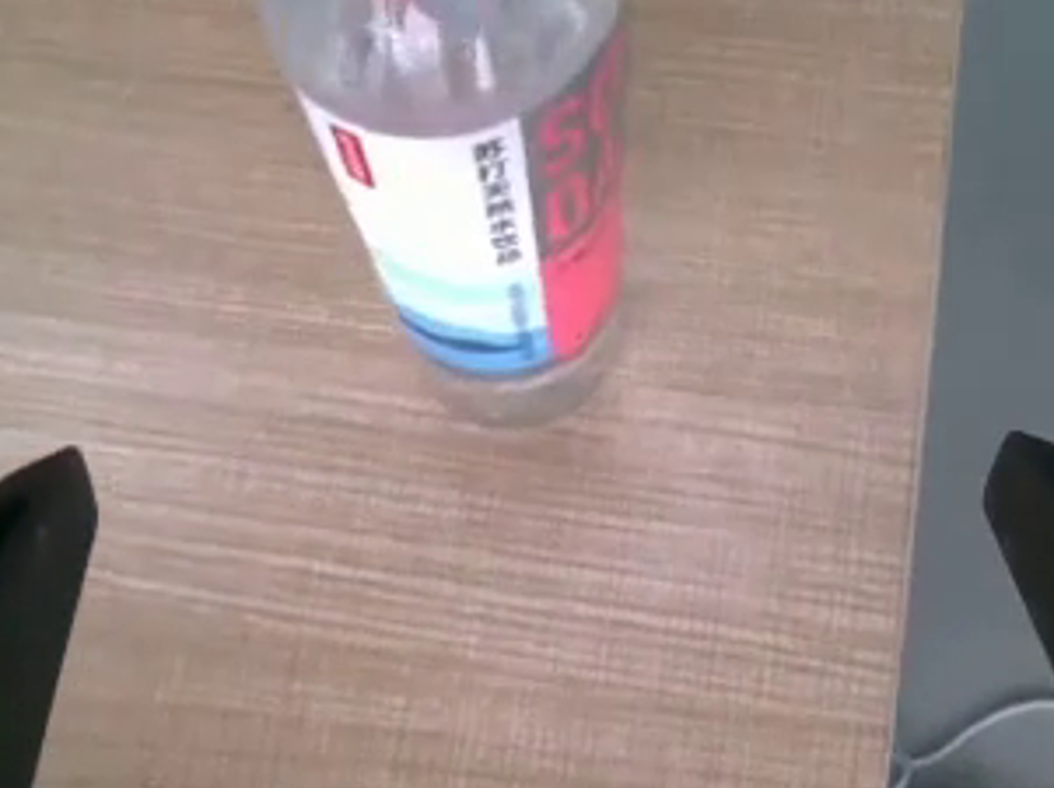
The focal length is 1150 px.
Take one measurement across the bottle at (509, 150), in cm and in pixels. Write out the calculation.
Physical size ~ 5.3 cm
Edge pixels: (320, 150), (618, 150)
Size in the image = 618 - 320 = 298 px
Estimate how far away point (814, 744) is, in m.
0.295
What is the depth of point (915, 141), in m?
0.327
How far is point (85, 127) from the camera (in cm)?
36.2
